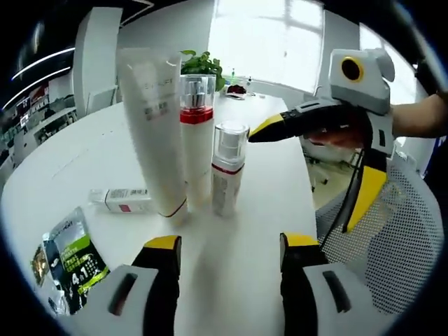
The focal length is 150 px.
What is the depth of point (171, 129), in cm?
11.4
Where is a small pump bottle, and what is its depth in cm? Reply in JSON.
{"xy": [227, 168], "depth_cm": 14.1}
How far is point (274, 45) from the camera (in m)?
1.59
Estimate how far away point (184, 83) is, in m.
0.12
